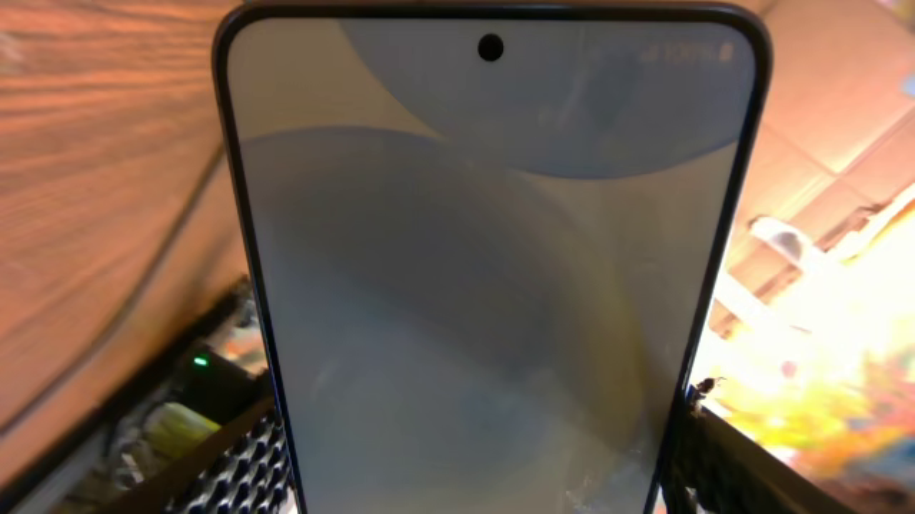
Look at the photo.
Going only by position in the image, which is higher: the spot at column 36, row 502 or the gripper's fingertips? The gripper's fingertips are higher in the image.
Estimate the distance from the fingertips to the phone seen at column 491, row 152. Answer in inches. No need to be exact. Around 2 in to the phone seen at column 491, row 152.
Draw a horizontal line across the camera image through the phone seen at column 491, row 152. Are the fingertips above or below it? In the camera image, the fingertips are below the phone seen at column 491, row 152.
